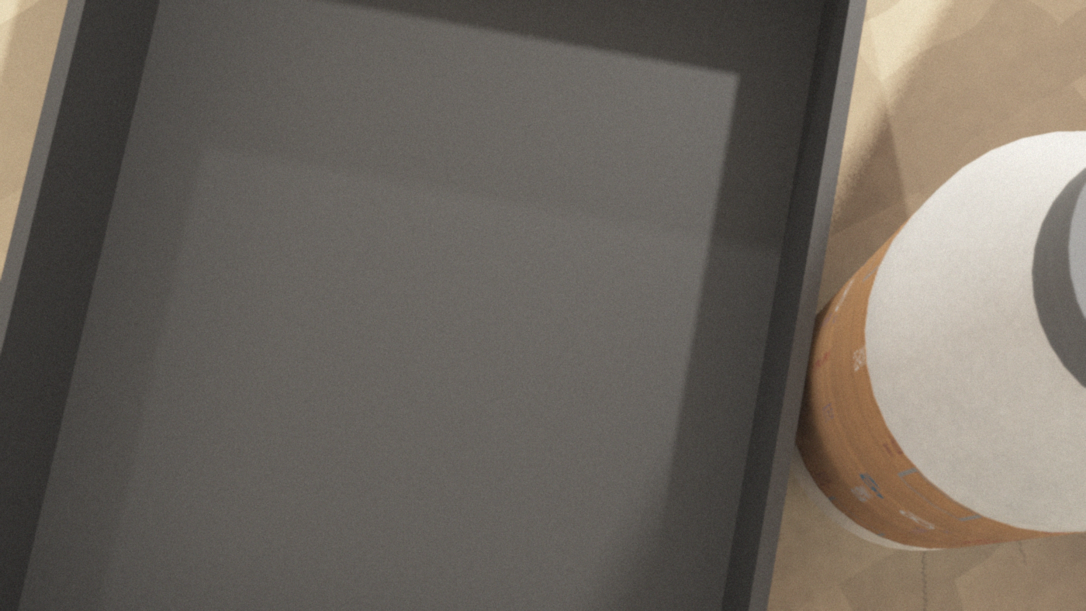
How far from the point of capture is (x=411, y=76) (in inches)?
12.50

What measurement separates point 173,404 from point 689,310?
0.091 metres

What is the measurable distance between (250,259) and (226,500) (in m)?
0.042

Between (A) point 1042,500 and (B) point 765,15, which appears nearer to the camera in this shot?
(A) point 1042,500

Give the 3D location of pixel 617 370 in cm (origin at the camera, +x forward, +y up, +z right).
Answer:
(30.9, -1.1, 1.3)

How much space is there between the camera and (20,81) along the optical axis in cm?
32.0

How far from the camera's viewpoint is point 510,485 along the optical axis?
1.003 feet

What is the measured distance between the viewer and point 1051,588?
1.004 feet

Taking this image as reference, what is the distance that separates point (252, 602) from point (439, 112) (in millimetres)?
92

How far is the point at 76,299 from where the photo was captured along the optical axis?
11.91 inches

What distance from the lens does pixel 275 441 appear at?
1.007ft

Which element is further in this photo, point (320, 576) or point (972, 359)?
point (320, 576)

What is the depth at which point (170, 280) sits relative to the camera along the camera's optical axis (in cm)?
31.1

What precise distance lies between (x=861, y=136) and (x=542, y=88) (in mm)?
58

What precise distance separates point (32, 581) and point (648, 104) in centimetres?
13.5

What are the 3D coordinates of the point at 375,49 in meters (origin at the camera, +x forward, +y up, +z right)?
(0.318, 0.046, -0.030)

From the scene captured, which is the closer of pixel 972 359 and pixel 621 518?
pixel 972 359

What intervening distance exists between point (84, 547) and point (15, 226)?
0.062 m

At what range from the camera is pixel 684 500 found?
1.002 ft

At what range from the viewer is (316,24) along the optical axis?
1.047 feet

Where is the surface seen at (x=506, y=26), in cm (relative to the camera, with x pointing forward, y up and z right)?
(31.9, 5.0, -0.6)
